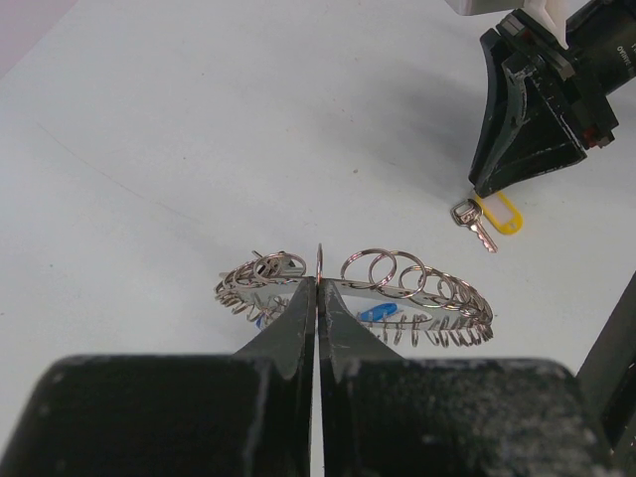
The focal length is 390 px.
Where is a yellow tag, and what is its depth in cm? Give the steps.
Position in the image: (500, 211)
Opposite edges: (489, 219), (510, 202)
Size in the image = √((510 - 489)² + (219 - 202)²) = 27 px
Real size ≈ 2.5 cm
Depth = focal length · real size / size in the image = 390 · 2.5 / 27 = 36.1 cm
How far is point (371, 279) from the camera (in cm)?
33.2
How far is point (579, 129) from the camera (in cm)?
26.0
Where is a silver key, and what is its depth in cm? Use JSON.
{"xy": [467, 214], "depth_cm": 34.9}
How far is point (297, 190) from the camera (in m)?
0.38
